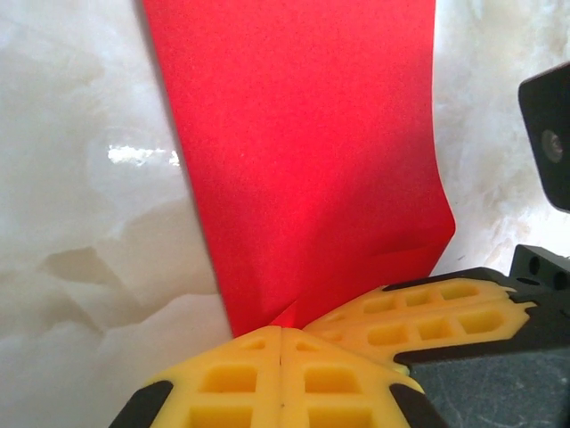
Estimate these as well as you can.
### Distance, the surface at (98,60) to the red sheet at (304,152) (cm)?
About 5.4 centimeters.

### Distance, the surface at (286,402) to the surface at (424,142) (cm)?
About 10.5 centimeters.

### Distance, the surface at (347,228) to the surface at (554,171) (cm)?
About 5.9 centimeters.

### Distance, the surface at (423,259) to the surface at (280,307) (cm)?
About 6.4 centimeters.

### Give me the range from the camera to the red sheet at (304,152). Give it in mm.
Approximately 99 millimeters.

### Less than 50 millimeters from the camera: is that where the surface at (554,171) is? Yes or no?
no

